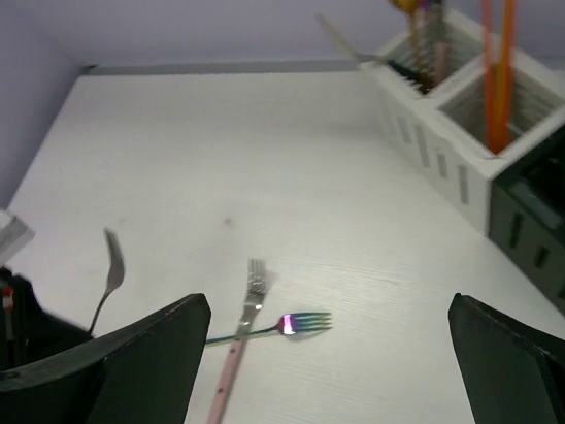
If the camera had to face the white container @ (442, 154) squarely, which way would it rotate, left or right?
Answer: Right.
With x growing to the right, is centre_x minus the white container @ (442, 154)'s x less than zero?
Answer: Yes.
